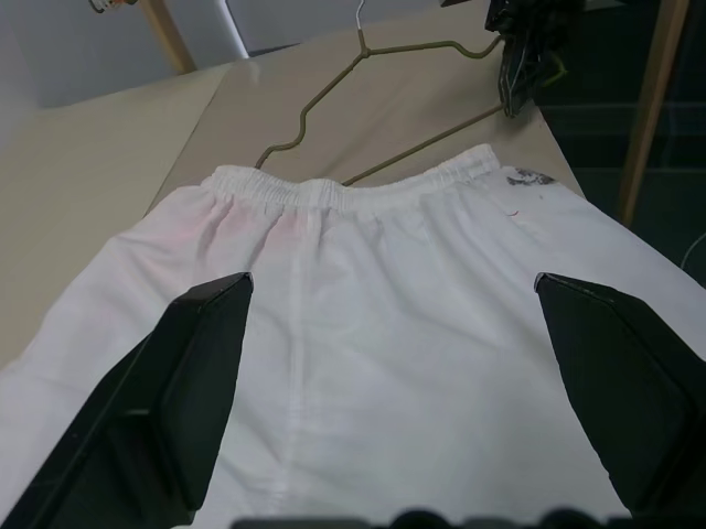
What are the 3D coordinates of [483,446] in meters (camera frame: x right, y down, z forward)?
(0.062, 0.085, 0.200)

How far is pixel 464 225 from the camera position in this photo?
287 millimetres

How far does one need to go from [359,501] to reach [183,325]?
0.507 ft

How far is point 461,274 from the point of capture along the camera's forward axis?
0.264 metres

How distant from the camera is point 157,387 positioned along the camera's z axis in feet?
0.203

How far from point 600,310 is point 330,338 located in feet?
0.610

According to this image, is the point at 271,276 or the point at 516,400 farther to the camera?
the point at 271,276

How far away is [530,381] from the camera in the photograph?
213 mm

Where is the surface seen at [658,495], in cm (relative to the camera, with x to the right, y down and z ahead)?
(4.8, 3.6, 6.6)

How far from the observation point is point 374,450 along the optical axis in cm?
20.7

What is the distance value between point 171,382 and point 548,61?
1.260 feet

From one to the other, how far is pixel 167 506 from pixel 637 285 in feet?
0.733

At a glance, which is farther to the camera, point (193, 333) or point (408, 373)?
point (408, 373)

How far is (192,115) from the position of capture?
57.8 centimetres

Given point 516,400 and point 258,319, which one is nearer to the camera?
point 516,400

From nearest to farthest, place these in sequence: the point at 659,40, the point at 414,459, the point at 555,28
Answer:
the point at 414,459 → the point at 555,28 → the point at 659,40

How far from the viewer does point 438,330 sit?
9.60 inches

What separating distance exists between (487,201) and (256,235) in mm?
167

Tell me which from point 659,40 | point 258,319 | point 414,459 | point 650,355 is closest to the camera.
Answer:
point 650,355

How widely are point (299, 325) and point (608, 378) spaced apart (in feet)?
0.665

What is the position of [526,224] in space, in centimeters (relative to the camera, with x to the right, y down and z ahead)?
(10.7, -2.5, 26.4)

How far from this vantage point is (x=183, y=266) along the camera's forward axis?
318 millimetres

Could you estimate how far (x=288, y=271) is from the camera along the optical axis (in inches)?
11.65
